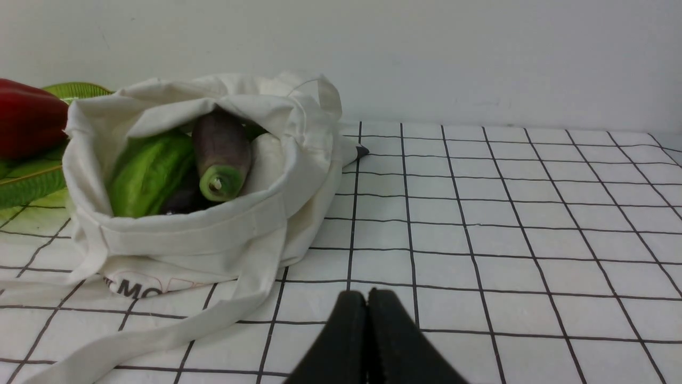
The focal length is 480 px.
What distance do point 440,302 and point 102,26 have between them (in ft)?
1.520

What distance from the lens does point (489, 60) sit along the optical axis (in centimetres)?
52.9

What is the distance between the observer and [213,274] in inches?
13.27

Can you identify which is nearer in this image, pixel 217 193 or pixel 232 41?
pixel 217 193

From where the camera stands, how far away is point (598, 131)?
57.2cm

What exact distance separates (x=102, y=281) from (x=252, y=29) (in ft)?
0.992

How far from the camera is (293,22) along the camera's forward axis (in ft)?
1.658

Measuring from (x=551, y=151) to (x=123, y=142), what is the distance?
0.422m

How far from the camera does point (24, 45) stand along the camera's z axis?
0.549 metres

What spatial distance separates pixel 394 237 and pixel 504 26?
0.900ft

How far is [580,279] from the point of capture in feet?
1.179

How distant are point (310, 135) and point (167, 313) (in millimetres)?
165

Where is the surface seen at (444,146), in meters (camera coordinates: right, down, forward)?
(0.113, -0.054, 0.520)

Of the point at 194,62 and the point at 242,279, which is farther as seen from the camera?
the point at 194,62

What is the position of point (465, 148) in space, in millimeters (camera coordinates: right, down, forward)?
(135, -52, 520)

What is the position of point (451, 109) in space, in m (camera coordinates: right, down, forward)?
(0.130, -0.102, 0.567)

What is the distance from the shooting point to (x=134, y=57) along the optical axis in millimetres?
554

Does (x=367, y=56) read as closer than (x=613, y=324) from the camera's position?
No

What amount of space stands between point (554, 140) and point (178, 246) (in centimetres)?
42.7

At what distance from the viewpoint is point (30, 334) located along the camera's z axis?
301 mm

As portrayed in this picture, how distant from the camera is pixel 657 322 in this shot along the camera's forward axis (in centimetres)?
33.1
